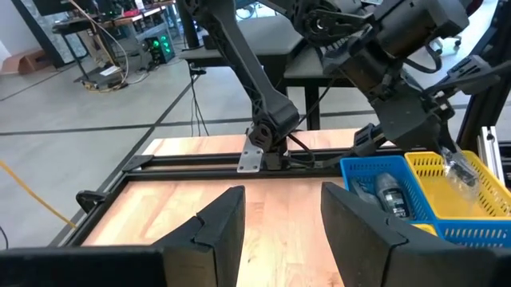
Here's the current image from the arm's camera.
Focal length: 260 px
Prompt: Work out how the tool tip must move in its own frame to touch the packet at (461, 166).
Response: 0.253 meters right, then 0.082 meters down, then 0.208 meters forward

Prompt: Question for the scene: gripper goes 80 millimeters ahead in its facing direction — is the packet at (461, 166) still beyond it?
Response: yes

